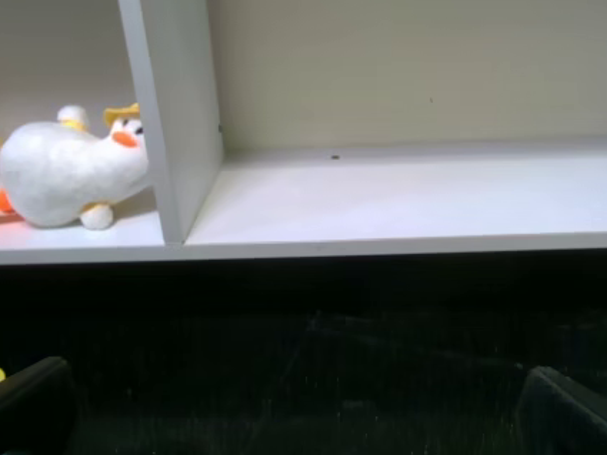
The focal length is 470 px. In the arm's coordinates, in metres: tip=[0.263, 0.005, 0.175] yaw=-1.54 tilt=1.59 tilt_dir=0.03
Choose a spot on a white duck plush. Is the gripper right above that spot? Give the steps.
White duck plush: pixel (73, 173)
Where the gripper would land: below the image
Gap right in the image ~ -0.162 m
Gap up in the image ~ 0.228 m
Image right, in the arm's axes = (cos(yaw), sin(yaw)) = (cos(-1.54), sin(-1.54)) = (0.031, -1.000)
Image up, in the arm's axes = (-sin(yaw), cos(yaw)) = (1.000, 0.031)
Move = gap right * image right + gap up * image up = -0.162 * (0.031, -1.000) + 0.228 * (1.000, 0.031) = (0.223, 0.169) m
New position = tip + move = (0.263, 0.005) + (0.223, 0.169) = (0.486, 0.174) m
Length of the move = sqrt(0.223**2 + 0.169**2) = 0.280 m
Lined up (within 0.02 m)? 0.280 >= 0.02, so no
